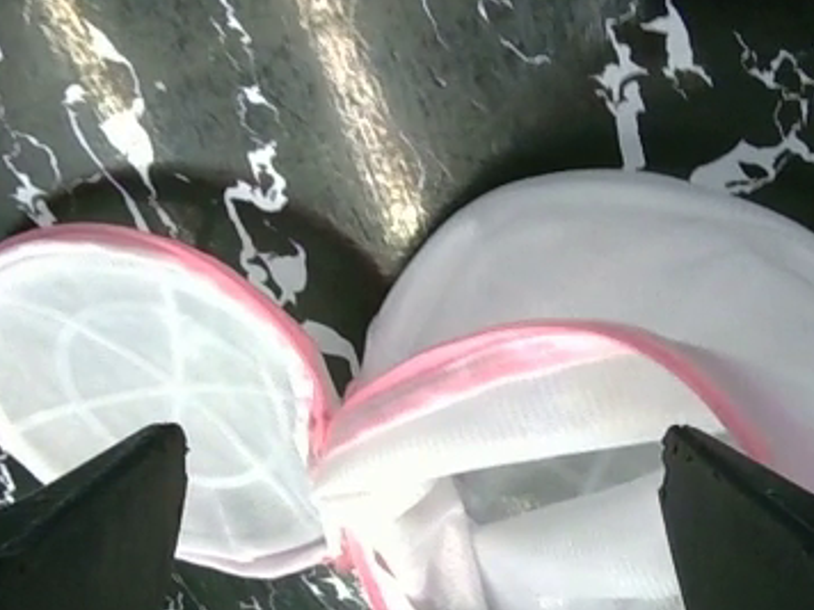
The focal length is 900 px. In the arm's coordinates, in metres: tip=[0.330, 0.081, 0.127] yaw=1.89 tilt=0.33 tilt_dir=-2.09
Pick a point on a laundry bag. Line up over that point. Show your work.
Laundry bag: at (588, 311)
Spot straight below the gripper: (518, 144)
Offset right in the image ~ 0.025 m
Offset up in the image ~ -0.014 m
Image right, in the arm's axes = (cos(yaw), sin(yaw)) = (cos(1.89), sin(1.89)) = (-0.314, 0.949)
Image up, in the arm's axes = (-sin(yaw), cos(yaw)) = (-0.949, -0.314)
Move = offset right * image right + offset up * image up = 0.025 * (-0.314, 0.949) + (-0.014) * (-0.949, -0.314) = (0.005, 0.028) m
Goal = tip + move = (0.330, 0.081) + (0.005, 0.028) = (0.335, 0.109) m
Length of the move = sqrt(0.005**2 + 0.028**2) = 0.028 m
Lined up already (within 0.02 m)? 0.028 >= 0.02, so no
